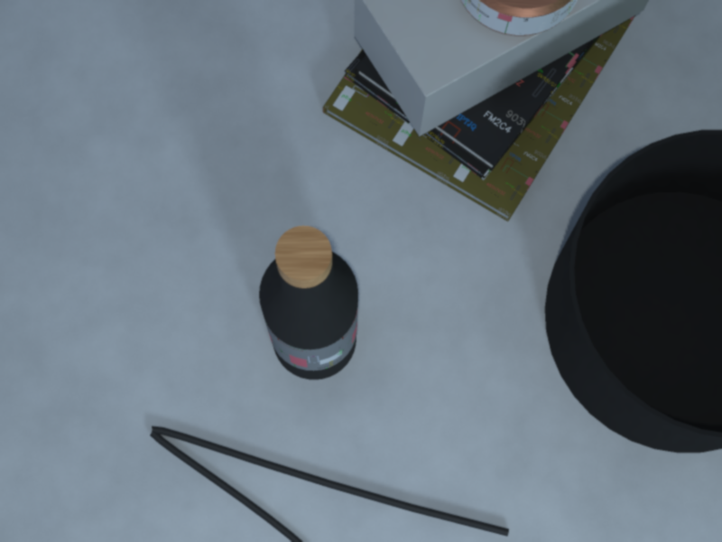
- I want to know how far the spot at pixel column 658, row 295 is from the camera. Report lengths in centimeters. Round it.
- roughly 86 cm
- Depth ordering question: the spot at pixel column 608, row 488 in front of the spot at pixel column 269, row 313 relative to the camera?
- no
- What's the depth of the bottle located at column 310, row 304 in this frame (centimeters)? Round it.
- roughly 68 cm
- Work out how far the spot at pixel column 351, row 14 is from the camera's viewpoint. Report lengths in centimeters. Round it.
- roughly 92 cm
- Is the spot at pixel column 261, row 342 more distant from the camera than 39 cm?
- yes
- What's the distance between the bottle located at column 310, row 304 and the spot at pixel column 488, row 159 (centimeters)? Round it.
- roughly 23 cm
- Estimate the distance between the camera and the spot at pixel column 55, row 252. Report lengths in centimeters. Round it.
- roughly 87 cm
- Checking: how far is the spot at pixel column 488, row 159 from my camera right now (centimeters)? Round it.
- roughly 85 cm
